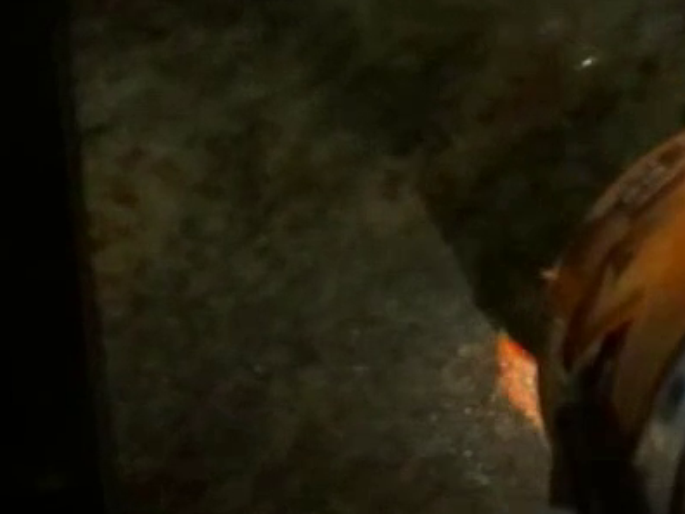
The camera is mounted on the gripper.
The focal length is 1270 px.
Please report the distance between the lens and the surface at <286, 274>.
Approximately 25.1 centimetres
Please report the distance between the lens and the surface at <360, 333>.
Approximately 25.5 centimetres
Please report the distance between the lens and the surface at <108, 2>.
Approximately 23.4 centimetres
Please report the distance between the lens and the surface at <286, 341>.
Approximately 25.5 centimetres
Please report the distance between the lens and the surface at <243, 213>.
Approximately 24.7 centimetres
